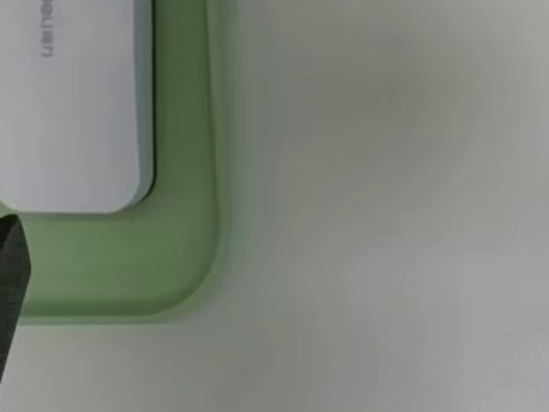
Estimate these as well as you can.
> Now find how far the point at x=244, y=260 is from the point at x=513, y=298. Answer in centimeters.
9.8 centimetres.
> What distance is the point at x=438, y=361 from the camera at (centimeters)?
32.5 centimetres.
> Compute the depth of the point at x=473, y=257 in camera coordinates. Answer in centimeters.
32.1 centimetres.
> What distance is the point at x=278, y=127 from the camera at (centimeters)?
33.8 centimetres.
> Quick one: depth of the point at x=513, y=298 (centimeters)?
31.8 centimetres.
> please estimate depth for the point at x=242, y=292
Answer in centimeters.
34.2 centimetres.
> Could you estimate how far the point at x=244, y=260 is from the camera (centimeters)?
34.2 centimetres.
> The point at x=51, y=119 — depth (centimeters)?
32.7 centimetres.
